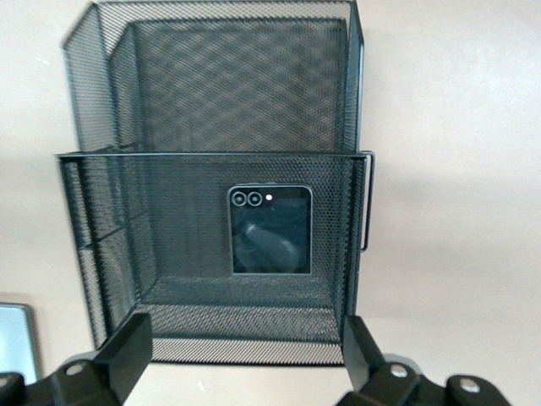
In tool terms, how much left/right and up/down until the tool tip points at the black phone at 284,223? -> right by 3 centimetres, up by 1 centimetre
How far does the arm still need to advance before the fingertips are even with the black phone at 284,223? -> 25 centimetres
